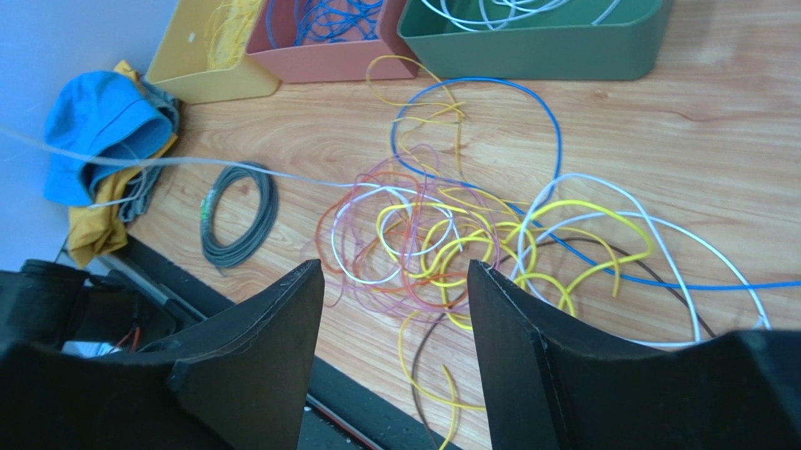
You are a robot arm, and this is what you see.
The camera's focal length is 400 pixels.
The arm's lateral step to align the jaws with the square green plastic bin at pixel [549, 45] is 103mm right.
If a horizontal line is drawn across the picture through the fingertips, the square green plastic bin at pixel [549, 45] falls above it.
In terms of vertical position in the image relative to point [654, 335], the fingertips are further up.
